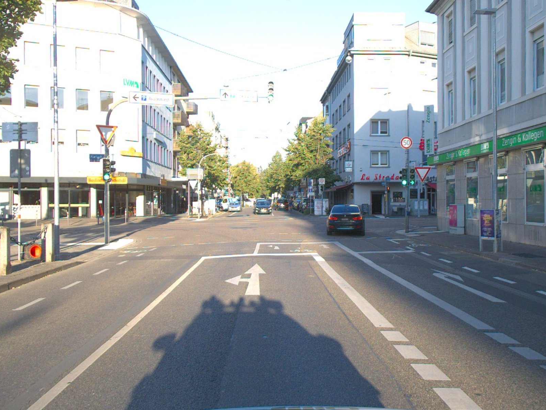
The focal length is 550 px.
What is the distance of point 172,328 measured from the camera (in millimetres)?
6794

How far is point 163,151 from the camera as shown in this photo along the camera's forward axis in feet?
188

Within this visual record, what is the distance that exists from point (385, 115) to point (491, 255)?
43.1m

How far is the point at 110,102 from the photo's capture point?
46.8 m

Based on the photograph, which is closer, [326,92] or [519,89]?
[519,89]

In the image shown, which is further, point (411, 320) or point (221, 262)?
point (221, 262)

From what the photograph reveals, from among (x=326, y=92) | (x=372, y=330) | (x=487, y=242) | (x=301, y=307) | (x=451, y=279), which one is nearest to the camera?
(x=372, y=330)

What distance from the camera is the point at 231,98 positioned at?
23.5 m

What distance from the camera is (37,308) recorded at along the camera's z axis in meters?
8.81

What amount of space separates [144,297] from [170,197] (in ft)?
177

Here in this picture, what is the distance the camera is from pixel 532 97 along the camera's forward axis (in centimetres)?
1866

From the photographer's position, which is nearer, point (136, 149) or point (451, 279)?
point (451, 279)

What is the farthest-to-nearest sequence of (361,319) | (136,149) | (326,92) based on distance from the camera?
(326,92), (136,149), (361,319)

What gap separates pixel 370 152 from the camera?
56843 millimetres

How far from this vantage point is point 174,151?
65566 mm

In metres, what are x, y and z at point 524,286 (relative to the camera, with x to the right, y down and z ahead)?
(4.99, 1.54, 10.83)

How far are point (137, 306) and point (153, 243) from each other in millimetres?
12682

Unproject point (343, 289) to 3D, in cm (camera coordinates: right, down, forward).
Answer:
(124, 143, 977)

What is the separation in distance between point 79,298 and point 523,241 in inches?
611

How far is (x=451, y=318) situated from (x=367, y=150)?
50218 mm

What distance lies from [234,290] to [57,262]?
6.96 meters

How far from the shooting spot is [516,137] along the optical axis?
1894 centimetres

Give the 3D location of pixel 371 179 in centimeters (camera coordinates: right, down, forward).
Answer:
(984, -240, 5496)
